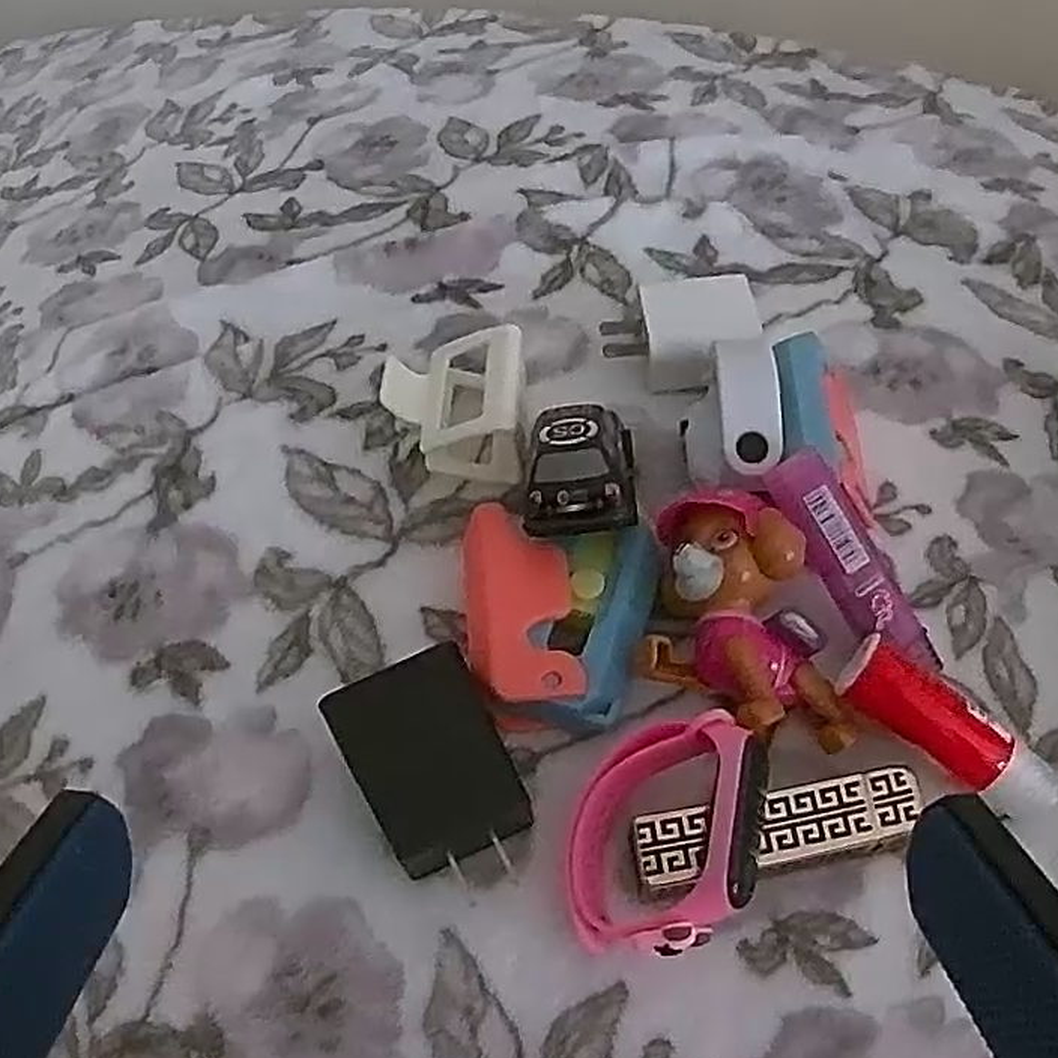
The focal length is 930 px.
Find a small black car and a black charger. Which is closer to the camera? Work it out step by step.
Small black car: at (573, 468), depth ≈ 26.2 cm
Black charger: at (423, 761), depth ≈ 23.5 cm
Depths: 23.5 < 26.2
Answer: black charger
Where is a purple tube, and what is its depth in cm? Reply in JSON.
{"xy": [846, 558], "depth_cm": 25.7}
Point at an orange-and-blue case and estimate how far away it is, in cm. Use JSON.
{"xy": [553, 618], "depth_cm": 26.6}
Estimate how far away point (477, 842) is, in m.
0.232
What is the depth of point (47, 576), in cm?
31.5
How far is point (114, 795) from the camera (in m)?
0.262
